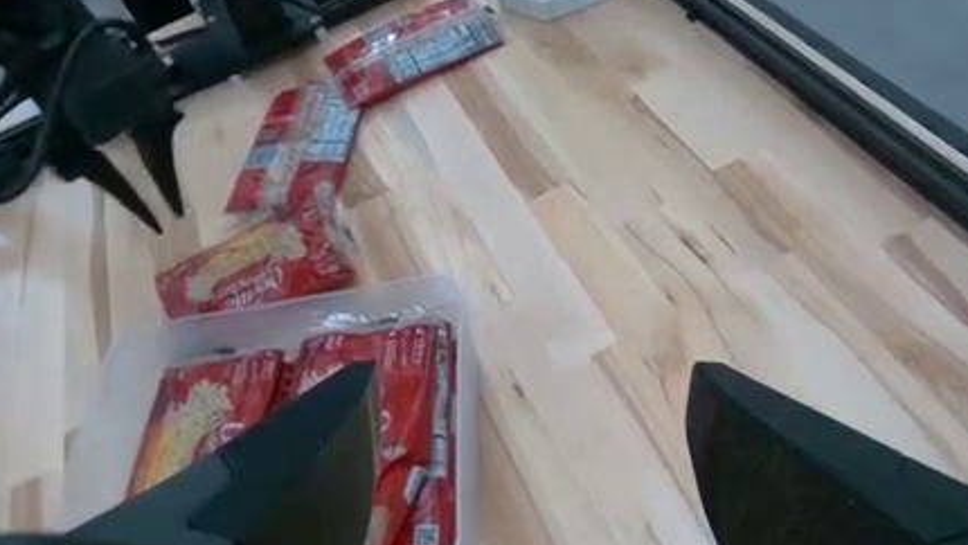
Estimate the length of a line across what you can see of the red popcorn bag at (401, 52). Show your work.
Physical span ~ 17.1 cm
Edges: (337, 83), (488, 12)
Span in pixels = sqrt((488 - 337)**2 + (83 - 12)**2) = 167 px
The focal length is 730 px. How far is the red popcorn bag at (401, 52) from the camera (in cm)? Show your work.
Distance from the camera = focal length * physical span / span in pixels = 730 * 17.1 / 167 = 74.7 cm
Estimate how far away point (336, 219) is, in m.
0.616
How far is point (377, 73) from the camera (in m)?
0.724
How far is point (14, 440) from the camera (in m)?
0.557
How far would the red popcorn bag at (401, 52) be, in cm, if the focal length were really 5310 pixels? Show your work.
Distance from the camera = focal length * physical span / span in pixels = 5310 * 17.1 / 167 = 543.7 cm
